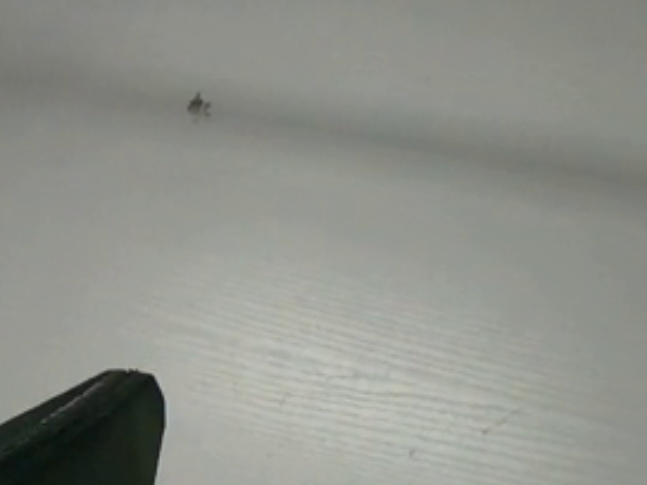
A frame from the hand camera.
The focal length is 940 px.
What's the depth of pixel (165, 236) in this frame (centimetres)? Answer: 53.3 cm.
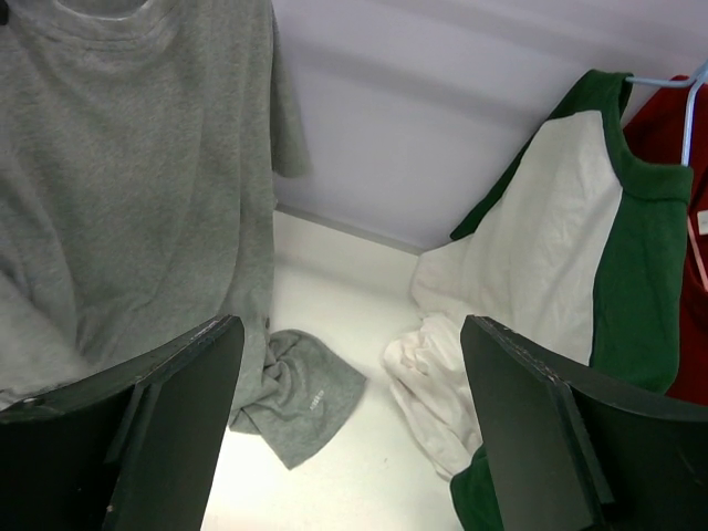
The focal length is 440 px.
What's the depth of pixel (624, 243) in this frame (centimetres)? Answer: 32.6 cm.
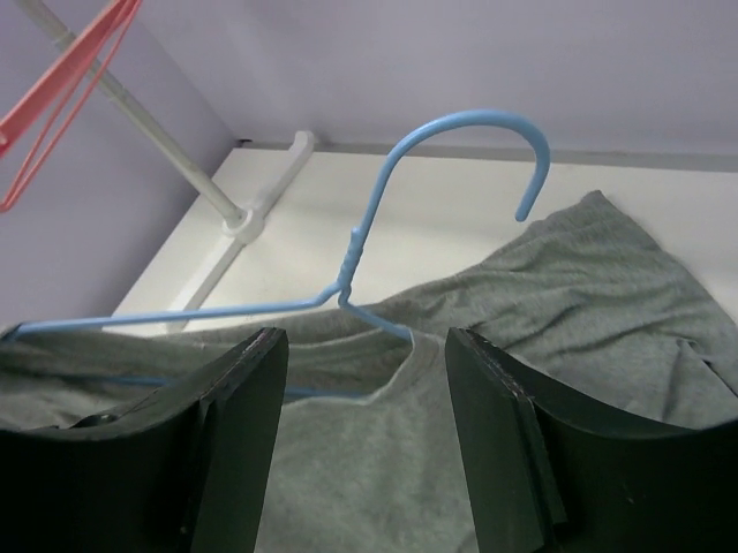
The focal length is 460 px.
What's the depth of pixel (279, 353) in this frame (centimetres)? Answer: 14.3 cm.
